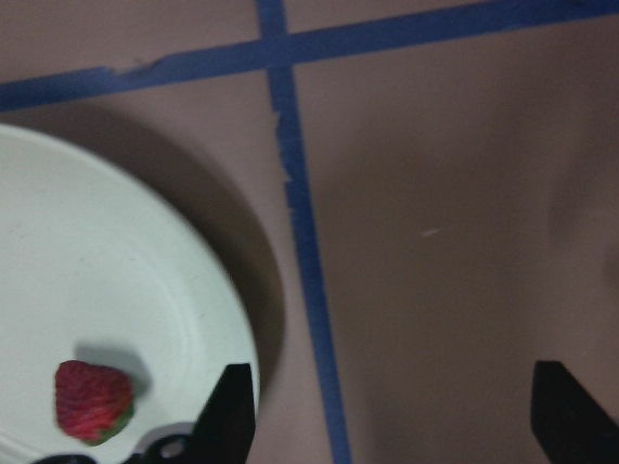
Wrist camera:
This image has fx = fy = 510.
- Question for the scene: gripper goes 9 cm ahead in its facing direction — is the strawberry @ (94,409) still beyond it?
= No.
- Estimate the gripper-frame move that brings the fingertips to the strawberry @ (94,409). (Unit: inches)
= left 4.9, down 1.4 and forward 1.9
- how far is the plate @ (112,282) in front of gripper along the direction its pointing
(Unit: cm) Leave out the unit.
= 5.5
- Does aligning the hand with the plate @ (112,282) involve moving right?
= No.
